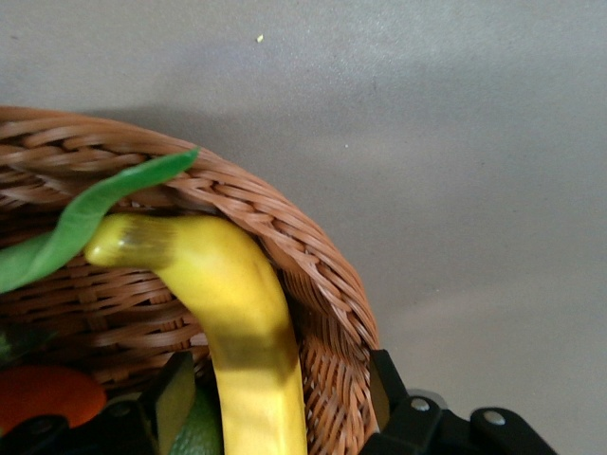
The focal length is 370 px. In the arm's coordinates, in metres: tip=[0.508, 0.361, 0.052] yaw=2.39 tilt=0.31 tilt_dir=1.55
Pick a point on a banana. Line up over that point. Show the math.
Banana: at (224, 303)
Where the gripper would land: (281, 362)
Gap right in the image: about -0.022 m
Gap up in the image: about 0.037 m
Image right, in the arm's axes = (cos(yaw), sin(yaw)) = (cos(2.39), sin(2.39)) = (-0.731, 0.683)
Image up, in the arm's axes = (-sin(yaw), cos(yaw)) = (-0.683, -0.731)
Move = gap right * image right + gap up * image up = -0.022 * (-0.731, 0.683) + 0.037 * (-0.683, -0.731) = (-0.009, -0.042) m
Goal = tip + move = (0.508, 0.361) + (-0.009, -0.042) = (0.499, 0.319) m
Distance to move = sqrt((-0.009)^2 + (-0.042)^2) = 0.043 m
Lined up before the move (within 0.02 m)? 0.043 >= 0.02, so no
